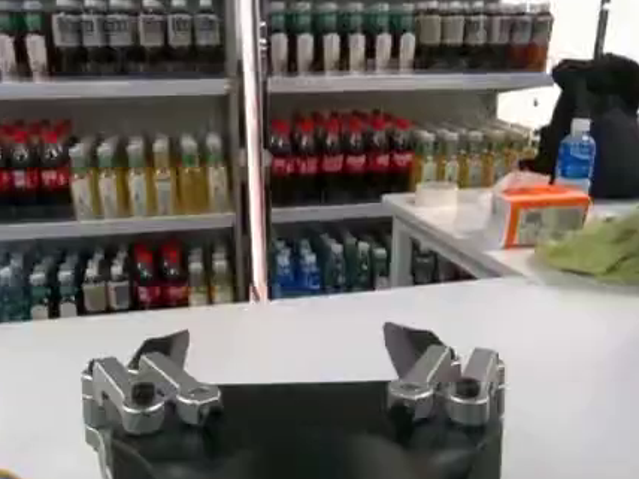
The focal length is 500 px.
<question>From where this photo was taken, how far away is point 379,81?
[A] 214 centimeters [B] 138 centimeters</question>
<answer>[B]</answer>
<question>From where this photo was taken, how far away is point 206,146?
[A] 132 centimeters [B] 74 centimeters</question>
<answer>[A]</answer>
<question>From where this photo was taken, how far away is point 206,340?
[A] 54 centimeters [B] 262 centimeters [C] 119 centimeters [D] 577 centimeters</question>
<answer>[A]</answer>
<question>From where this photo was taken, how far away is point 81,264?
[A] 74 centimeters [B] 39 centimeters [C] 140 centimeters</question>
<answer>[C]</answer>
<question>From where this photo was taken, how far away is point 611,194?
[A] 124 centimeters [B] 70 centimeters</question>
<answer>[A]</answer>
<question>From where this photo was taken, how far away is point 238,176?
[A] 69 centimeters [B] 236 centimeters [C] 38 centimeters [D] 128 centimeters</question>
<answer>[D]</answer>
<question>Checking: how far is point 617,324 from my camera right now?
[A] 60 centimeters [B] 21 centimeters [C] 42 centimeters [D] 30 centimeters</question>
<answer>[A]</answer>
